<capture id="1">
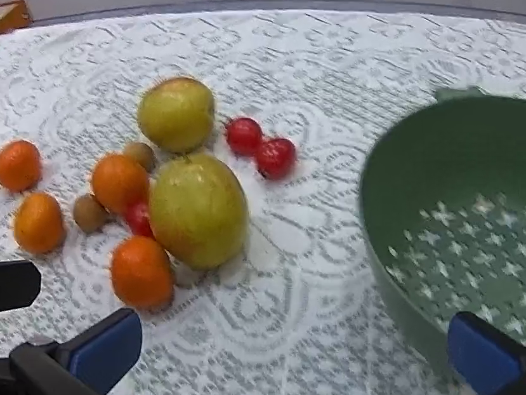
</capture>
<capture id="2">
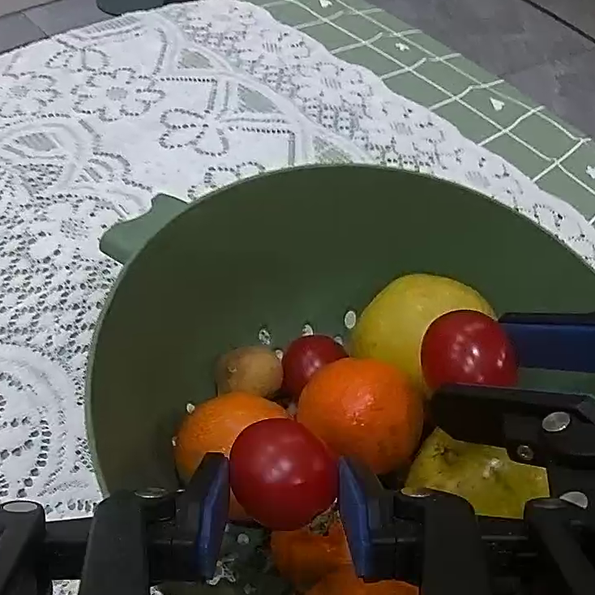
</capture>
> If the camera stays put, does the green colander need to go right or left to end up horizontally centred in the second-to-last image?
left
